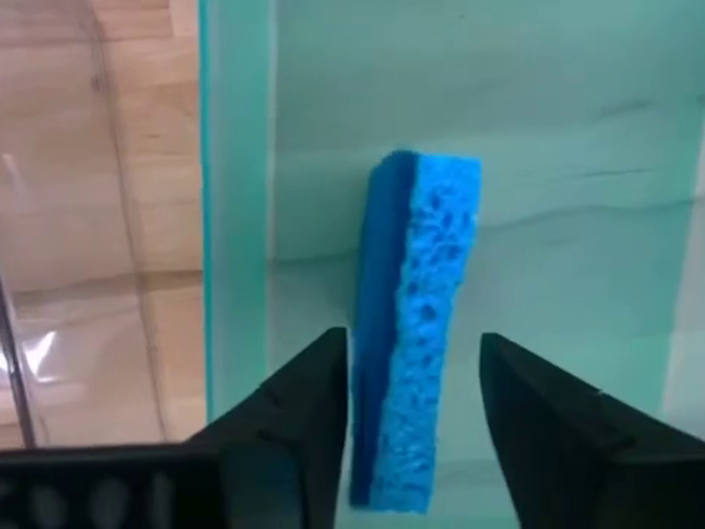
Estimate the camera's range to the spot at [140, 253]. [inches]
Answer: 7.0
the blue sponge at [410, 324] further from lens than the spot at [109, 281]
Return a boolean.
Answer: False
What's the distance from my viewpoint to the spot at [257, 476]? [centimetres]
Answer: 4.6
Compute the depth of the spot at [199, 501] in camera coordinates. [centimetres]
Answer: 3.7
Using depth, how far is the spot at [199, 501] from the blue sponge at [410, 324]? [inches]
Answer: 2.0
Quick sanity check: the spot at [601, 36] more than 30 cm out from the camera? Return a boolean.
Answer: False
